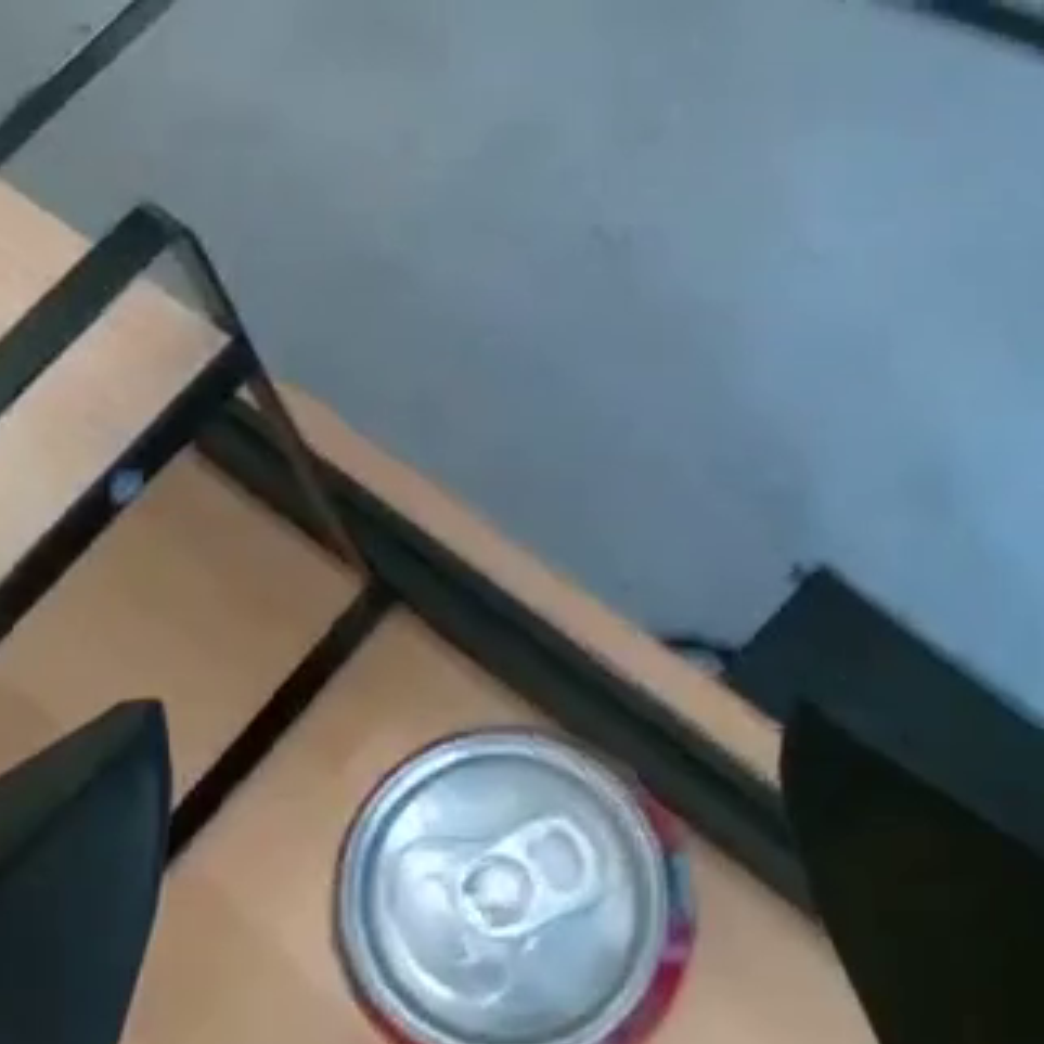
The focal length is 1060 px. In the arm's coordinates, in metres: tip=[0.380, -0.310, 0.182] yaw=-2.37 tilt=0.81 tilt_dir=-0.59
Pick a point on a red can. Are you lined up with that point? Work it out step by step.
Red can: at (512, 899)
Spot straight below the gripper: (523, 862)
Offset right in the picture ~ -0.002 m
Offset up in the picture ~ -0.005 m
Picture right, in the arm's axes = (cos(yaw), sin(yaw)) = (cos(-2.37), sin(-2.37)) = (-0.717, -0.697)
Picture up, in the arm's axes = (-sin(yaw), cos(yaw)) = (0.697, -0.717)
Move = offset right * picture right + offset up * picture up = -0.002 * (-0.717, -0.697) + (-0.005) * (0.697, -0.717) = (-0.002, 0.005) m
New position = tip + move = (0.380, -0.310) + (-0.002, 0.005) = (0.378, -0.305) m
Length of the move = sqrt((-0.002)**2 + 0.005**2) = 0.005 m
Lined up (within 0.02 m)? 0.005 < 0.02, so yes
